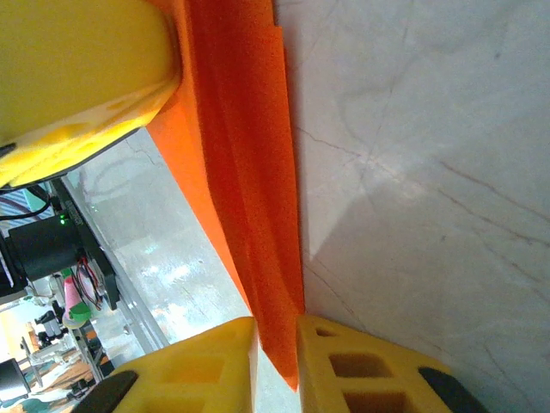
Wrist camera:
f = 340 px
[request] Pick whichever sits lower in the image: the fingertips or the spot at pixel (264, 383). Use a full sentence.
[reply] In the image, the spot at pixel (264, 383) appears lower than the fingertips.
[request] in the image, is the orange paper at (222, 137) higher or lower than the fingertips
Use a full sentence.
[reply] In the image, the orange paper at (222, 137) appears higher than the fingertips.
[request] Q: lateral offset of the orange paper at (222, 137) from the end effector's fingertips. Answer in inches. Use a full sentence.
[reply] The lateral move that lines the hand up with the orange paper at (222, 137) is 0.5 in left.
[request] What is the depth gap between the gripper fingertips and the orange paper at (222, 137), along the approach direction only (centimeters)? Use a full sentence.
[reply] The approach depth from the fingertips to the orange paper at (222, 137) is about 1.5 cm.
